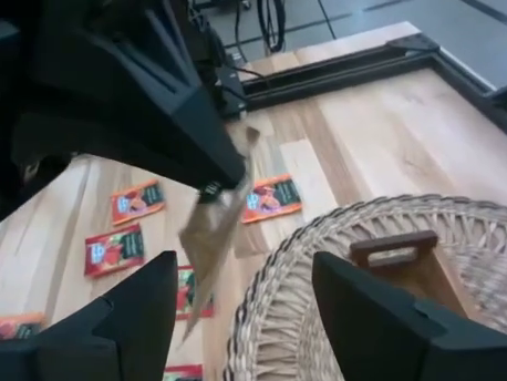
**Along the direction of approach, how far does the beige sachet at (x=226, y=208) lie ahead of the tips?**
~2.4 cm

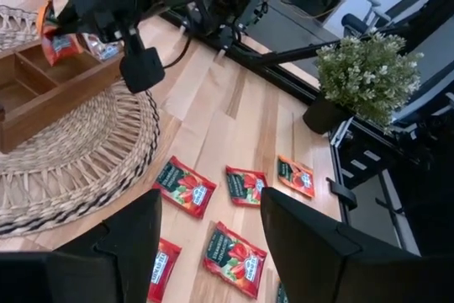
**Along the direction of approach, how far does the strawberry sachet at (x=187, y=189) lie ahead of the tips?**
~22.7 cm

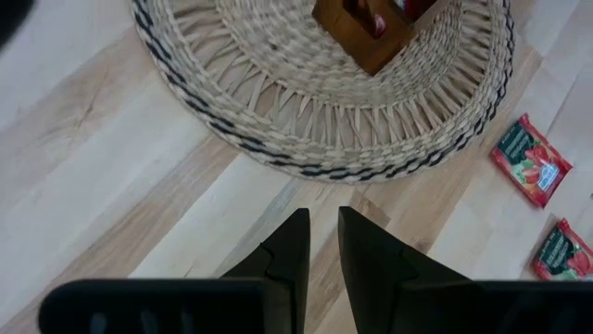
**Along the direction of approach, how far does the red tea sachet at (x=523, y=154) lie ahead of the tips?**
~18.4 cm

